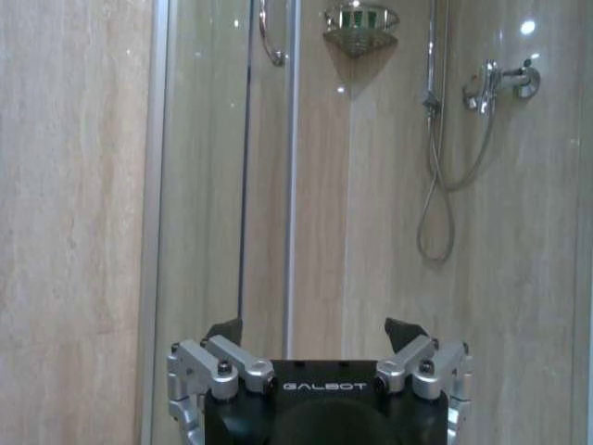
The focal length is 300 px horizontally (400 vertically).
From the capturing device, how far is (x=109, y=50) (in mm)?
681

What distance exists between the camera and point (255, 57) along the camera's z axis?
495mm

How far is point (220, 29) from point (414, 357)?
2.611 feet

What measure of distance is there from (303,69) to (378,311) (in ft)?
2.450

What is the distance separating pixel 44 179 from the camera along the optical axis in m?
0.604

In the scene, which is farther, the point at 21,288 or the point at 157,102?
the point at 157,102

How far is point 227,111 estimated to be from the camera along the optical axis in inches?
27.38

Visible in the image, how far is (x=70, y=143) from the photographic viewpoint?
0.633 metres

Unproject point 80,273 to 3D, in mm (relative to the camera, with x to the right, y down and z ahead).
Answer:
(-473, 74, 649)

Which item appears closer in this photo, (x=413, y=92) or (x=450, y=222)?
(x=450, y=222)

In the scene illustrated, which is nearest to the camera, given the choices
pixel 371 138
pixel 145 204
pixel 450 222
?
pixel 145 204

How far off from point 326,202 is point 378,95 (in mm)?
397

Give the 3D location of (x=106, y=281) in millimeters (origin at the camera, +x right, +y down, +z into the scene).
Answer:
(-438, 92, 682)

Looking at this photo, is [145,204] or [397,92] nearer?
[145,204]

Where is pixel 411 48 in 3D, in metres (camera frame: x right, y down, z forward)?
(0.435, -0.515, 1.156)

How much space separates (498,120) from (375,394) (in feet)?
3.477

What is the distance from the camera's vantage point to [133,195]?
0.719 metres

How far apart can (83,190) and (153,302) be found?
0.236 metres

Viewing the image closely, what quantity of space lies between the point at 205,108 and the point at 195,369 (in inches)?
27.42

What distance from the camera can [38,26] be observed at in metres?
0.596

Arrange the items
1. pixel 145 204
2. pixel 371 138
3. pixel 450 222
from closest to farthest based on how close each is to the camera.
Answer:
pixel 145 204 < pixel 450 222 < pixel 371 138

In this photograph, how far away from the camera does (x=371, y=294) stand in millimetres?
1216

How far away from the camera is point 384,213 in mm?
1195
